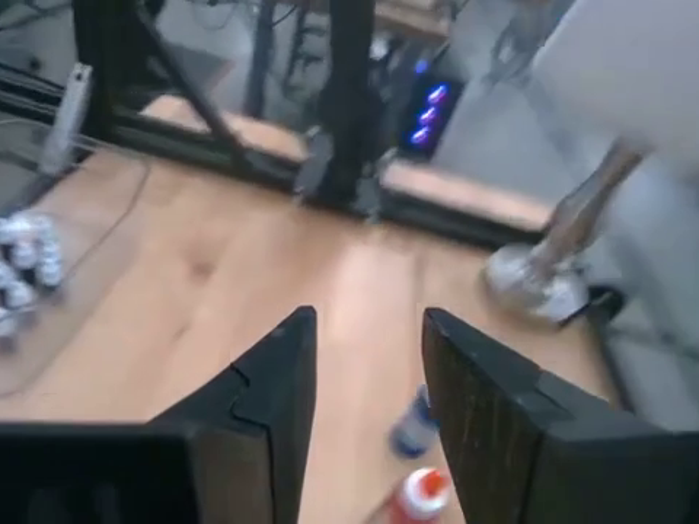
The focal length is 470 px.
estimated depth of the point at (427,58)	242.9 centimetres
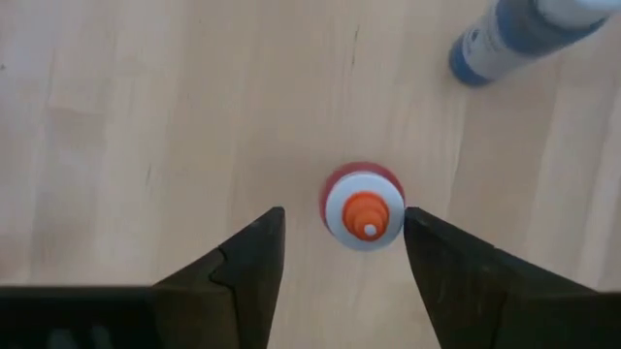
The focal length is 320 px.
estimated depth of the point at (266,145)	20.7 centimetres
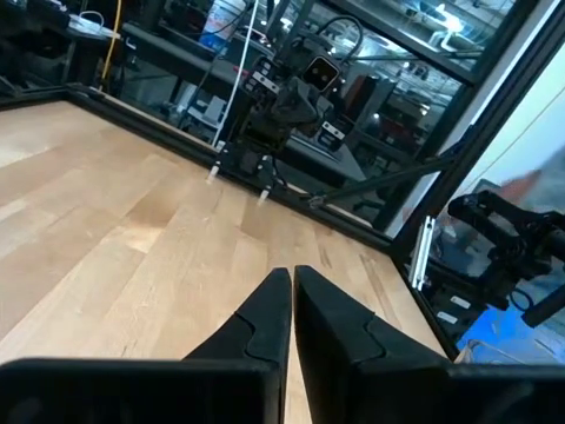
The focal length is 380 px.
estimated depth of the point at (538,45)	66.6 centimetres
